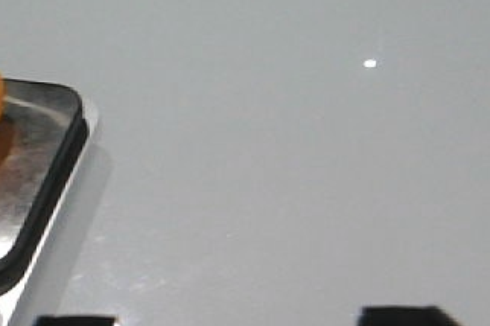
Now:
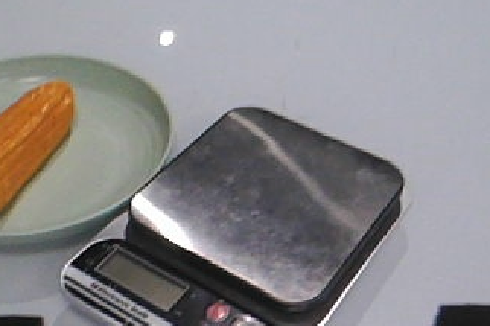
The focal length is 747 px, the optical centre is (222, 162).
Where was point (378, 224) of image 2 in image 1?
[63, 153]
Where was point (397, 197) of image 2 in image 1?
[79, 118]
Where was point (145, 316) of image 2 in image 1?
out of view
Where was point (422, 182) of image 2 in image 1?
[110, 96]
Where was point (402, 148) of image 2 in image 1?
[83, 68]
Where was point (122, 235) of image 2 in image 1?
out of view
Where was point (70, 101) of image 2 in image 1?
out of view
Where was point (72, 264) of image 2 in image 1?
out of view
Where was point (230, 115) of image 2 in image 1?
out of view
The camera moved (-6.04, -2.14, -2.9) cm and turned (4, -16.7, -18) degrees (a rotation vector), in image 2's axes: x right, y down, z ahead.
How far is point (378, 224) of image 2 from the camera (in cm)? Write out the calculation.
Same point in image 1: (63, 153)
Lens distortion: small
Without the rotation = (63, 153) rotated by (-4, 16.7, 18) degrees = (282, 190)
Parallax in x = 282 - 378 = -96 px
Pixels from centre = 282 - 222 = 60 px
Depth = (focal length * move right - pixels from centre * move ahead) / parallax = (747 * (-6.04) - 60 * (-2.9)) / (-96) = (-4511.88 - (-174)) / (-96) = -4337.88 / (-96) = 45.2 cm
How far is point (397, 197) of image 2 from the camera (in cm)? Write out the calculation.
Same point in image 1: (79, 118)
Lens distortion: small
Without the rotation = (79, 118) rotated by (-4, 16.7, 18) degrees = (308, 162)
Parallax in x = 308 - 397 = -89 px
Pixels from centre = 308 - 222 = 86 px
Depth = (focal length * move right - pixels from centre * move ahead) / parallax = (747 * (-6.04) - 86 * (-2.9)) / (-89) = (-4511.88 - (-249.4)) / (-89) = -4262.48 / (-89) = 47.9 cm
